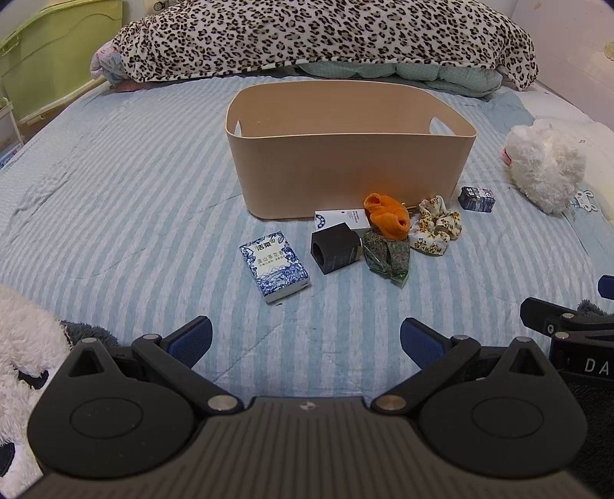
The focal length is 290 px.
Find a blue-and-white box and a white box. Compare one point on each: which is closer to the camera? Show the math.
Blue-and-white box: at (274, 267), depth ≈ 26.9 cm
White box: at (342, 219), depth ≈ 32.2 cm
Compare the depths: 26.9 < 32.2
Closer: blue-and-white box
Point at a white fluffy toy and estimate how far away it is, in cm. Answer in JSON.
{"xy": [545, 165], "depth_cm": 33.3}
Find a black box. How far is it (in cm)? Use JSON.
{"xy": [336, 248], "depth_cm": 27.9}
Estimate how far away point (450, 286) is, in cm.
28.2
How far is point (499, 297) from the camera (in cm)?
27.2
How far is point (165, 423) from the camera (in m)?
0.048
